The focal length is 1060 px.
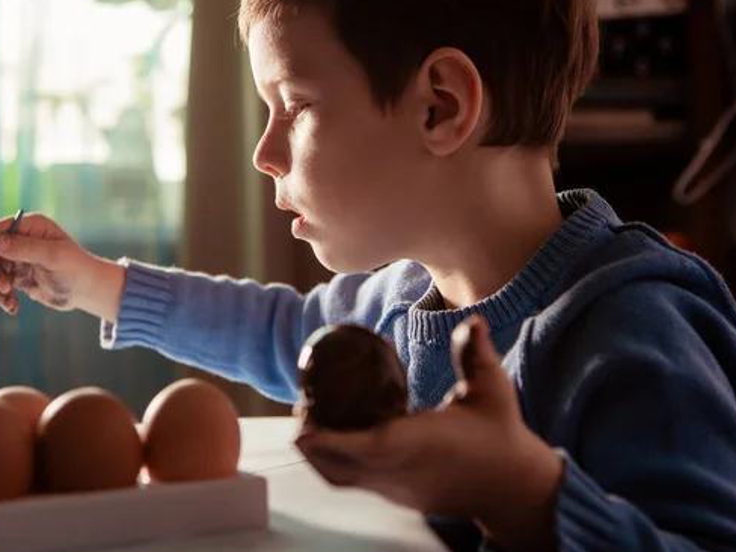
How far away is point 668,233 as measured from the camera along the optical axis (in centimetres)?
208

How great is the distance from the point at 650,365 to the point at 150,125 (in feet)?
4.79

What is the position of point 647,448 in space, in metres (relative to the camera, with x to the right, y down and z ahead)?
(0.16, 0.10, 0.62)

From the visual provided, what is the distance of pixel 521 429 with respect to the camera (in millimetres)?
524

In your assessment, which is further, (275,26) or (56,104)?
(56,104)

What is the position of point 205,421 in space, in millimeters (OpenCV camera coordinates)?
(-90, 81, 583)

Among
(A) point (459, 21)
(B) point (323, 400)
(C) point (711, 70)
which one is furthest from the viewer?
(C) point (711, 70)

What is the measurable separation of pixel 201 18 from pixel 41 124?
0.35 meters

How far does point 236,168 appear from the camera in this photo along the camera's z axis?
1.97m

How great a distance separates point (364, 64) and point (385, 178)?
10cm

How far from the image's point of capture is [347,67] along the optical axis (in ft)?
2.84

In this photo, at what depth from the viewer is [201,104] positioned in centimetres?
193

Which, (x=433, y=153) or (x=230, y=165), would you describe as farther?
(x=230, y=165)

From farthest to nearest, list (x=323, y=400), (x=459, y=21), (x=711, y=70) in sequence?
(x=711, y=70) → (x=459, y=21) → (x=323, y=400)

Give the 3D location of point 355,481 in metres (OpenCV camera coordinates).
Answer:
(-0.01, 0.10, 0.50)

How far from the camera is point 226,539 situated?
54 cm

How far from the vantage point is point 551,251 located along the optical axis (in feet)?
2.80

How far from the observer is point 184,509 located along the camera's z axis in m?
0.54

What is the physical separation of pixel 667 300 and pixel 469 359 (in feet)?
0.90

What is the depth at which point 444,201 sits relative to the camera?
89 cm

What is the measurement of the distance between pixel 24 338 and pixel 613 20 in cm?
121

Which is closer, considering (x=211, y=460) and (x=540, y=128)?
(x=211, y=460)

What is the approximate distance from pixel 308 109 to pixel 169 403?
0.37m
